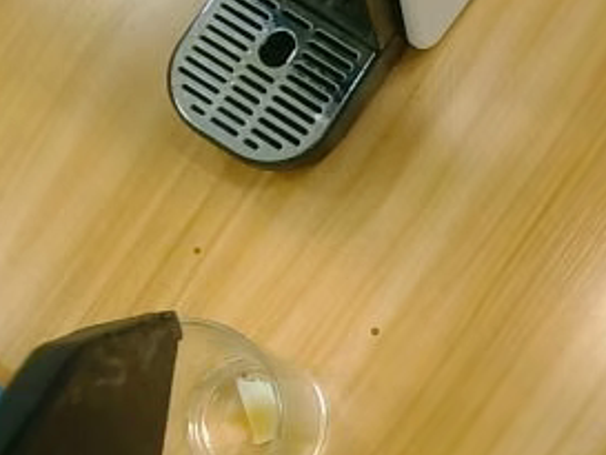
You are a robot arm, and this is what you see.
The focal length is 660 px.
How far does the spot at pixel <416, 103> lie from the point of view of this shot (millimeters)? Answer in JSON.
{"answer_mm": 336}
Estimate the true distance between the spot at pixel <331, 236> and the spot at pixel <269, 32>. [millimeters] Answer in JSON.
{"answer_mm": 96}
Would you say the spot at pixel <442, 407> sits under 200 millimetres away from the camera? Answer in JSON.
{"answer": false}
The spot at pixel <307, 47> — depth (millimeters)? Answer in JSON.
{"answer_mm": 329}
